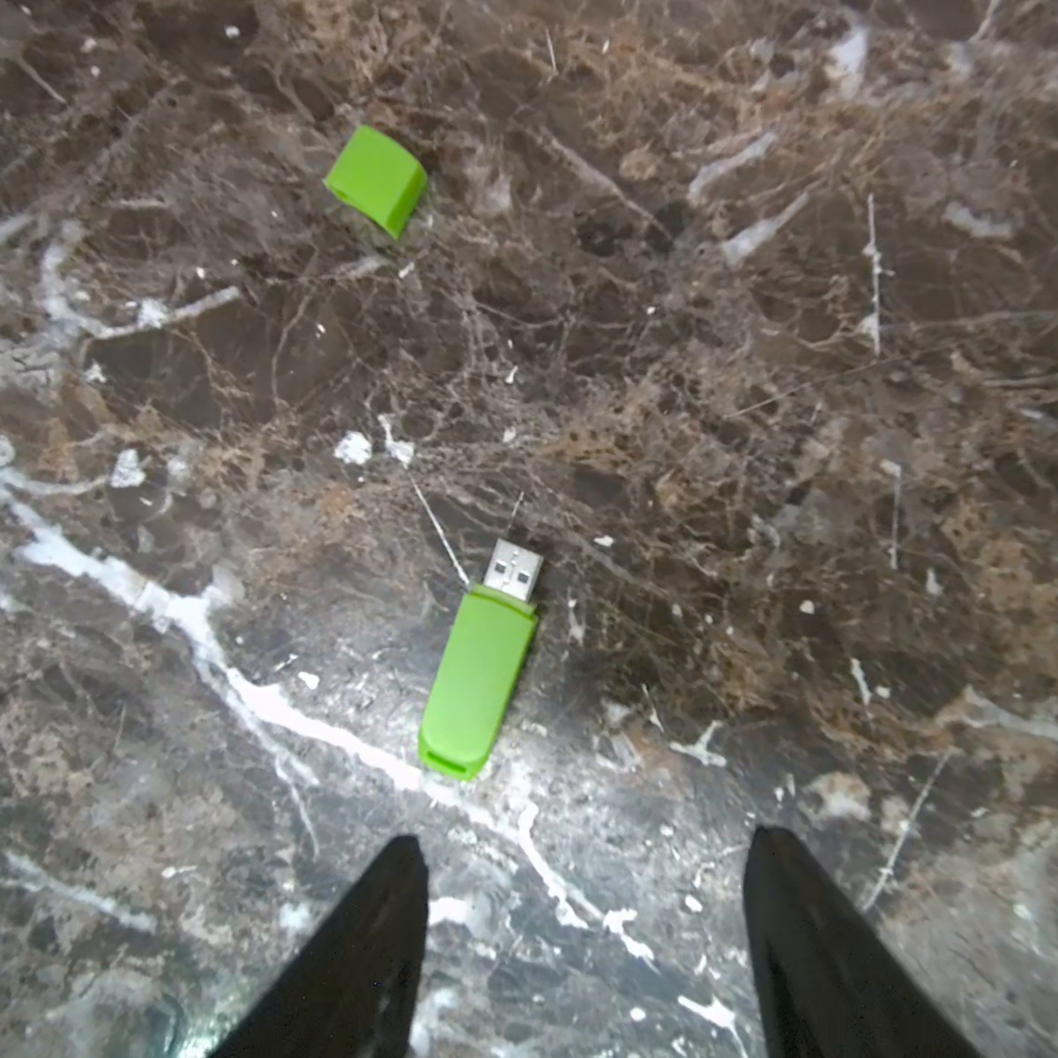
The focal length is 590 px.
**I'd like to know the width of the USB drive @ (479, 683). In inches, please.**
0.7 in.

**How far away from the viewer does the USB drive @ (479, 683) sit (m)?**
0.143 m.

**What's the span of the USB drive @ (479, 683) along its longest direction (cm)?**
5.5 cm.

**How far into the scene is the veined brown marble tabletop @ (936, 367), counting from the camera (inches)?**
5.5 in.

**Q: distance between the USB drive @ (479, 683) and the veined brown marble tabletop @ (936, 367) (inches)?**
5.1 in.

